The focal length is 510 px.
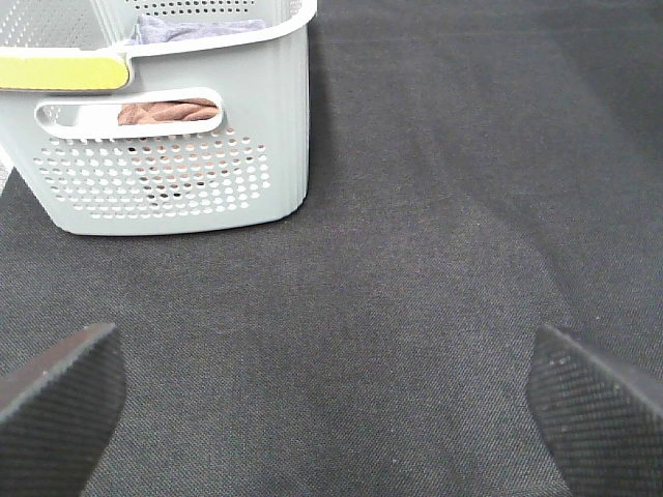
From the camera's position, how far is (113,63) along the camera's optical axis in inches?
11.66

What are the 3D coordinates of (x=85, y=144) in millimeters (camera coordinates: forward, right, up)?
(351, -166, 56)

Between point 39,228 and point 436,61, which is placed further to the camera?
point 436,61

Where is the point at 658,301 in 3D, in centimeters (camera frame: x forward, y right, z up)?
(39.8, 25.4, -5.9)

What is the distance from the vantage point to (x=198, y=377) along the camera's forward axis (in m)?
0.363

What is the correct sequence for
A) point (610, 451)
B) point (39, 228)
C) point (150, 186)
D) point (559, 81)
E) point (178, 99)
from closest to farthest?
point (610, 451), point (178, 99), point (150, 186), point (39, 228), point (559, 81)

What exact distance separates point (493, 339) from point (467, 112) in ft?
0.887

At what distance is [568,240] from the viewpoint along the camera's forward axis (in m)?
0.437

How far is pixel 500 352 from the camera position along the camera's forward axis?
1.219 feet

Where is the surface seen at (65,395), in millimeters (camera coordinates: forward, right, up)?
(92, -47, -30)

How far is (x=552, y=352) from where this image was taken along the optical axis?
10.9 cm

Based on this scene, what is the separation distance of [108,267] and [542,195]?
386 mm

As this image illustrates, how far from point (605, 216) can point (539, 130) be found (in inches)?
4.79

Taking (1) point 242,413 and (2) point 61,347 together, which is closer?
(2) point 61,347

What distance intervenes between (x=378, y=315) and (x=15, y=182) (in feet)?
1.222

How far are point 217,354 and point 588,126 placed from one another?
431 mm

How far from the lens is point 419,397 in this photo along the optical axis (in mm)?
352

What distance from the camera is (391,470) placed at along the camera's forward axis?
0.323 m

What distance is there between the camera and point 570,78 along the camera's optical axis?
0.589 m

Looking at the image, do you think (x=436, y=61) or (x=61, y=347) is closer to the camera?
(x=61, y=347)

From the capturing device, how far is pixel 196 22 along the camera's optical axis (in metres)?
0.607

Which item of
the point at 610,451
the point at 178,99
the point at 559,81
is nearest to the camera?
the point at 610,451

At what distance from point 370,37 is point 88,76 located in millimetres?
433
